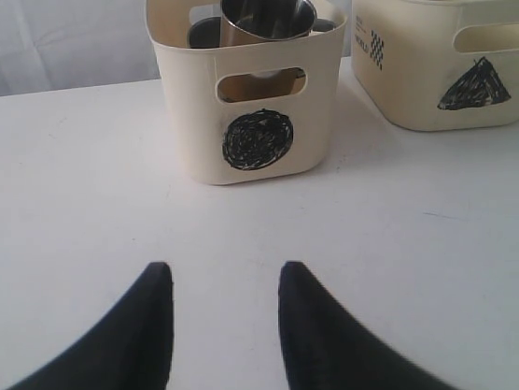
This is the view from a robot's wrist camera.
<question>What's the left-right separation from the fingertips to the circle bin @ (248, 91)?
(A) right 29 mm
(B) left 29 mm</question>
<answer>A</answer>
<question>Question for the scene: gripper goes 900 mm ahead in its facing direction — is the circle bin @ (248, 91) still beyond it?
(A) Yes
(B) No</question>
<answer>B</answer>
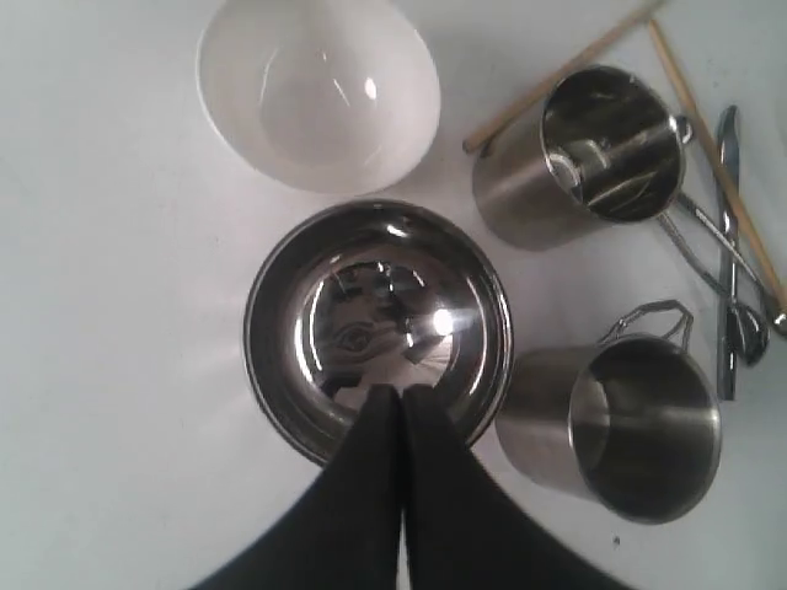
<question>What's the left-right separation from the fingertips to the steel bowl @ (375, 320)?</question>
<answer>Left 9 mm</answer>
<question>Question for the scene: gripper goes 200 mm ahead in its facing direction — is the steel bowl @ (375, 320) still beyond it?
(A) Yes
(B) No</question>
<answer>B</answer>
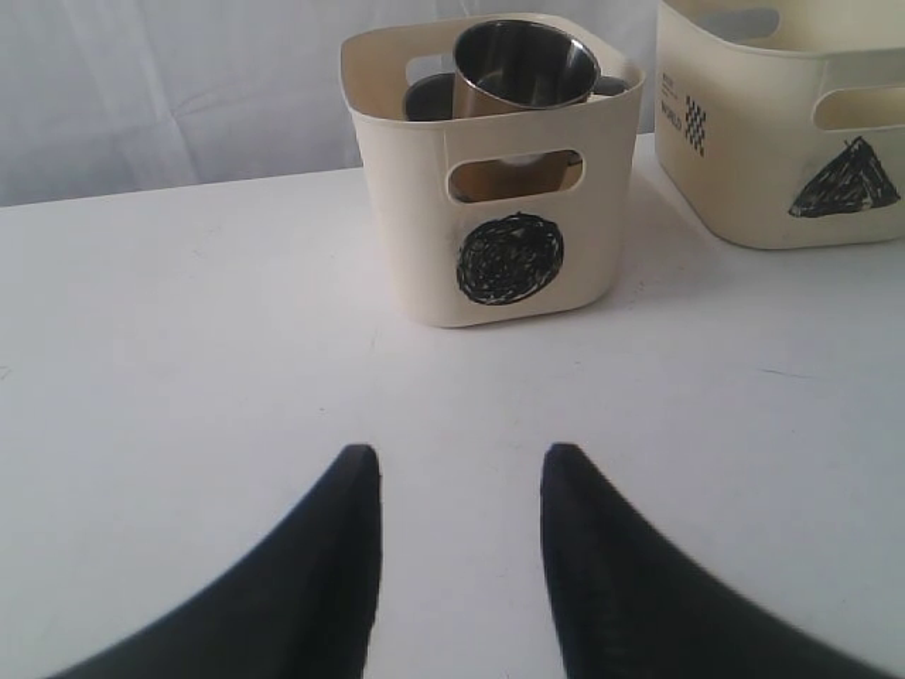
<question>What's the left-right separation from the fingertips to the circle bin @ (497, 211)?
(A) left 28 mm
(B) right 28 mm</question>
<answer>B</answer>
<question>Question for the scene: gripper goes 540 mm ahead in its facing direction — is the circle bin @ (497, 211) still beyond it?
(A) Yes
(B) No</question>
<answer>B</answer>
